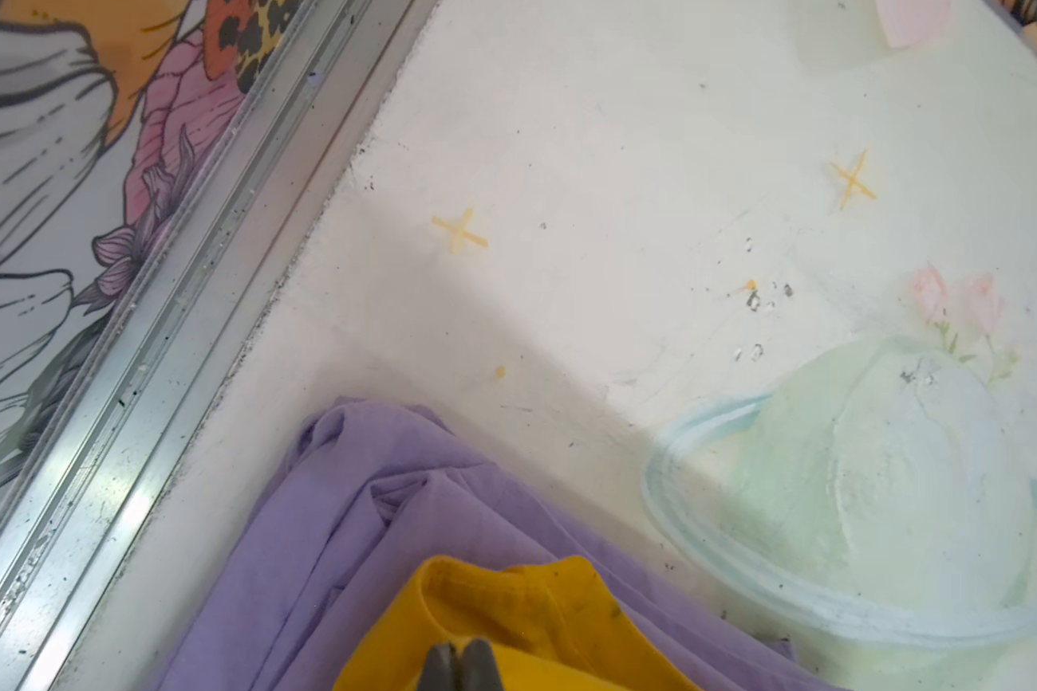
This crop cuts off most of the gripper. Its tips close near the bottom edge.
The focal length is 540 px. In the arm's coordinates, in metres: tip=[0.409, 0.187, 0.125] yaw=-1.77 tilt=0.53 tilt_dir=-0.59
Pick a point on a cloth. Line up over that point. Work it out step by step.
Cloth: pixel (381, 496)
Going straight down, the gripper lands at: (410, 571)
Offset right in the image ~ -0.006 m
Offset up in the image ~ 0.016 m
Image right, in the arm's axes = (cos(yaw), sin(yaw)) = (cos(-1.77), sin(-1.77)) = (-0.198, -0.980)
Image up, in the arm's axes = (-sin(yaw), cos(yaw)) = (0.980, -0.198)
Move = offset right * image right + offset up * image up = -0.006 * (-0.198, -0.980) + 0.016 * (0.980, -0.198) = (0.017, 0.003) m
Target = tip + move = (0.409, 0.187) + (0.017, 0.003) = (0.426, 0.190) m
Length of the move = sqrt(0.017**2 + 0.003**2) = 0.017 m
Lined up already (within 0.02 m)? 0.017 < 0.02, so yes
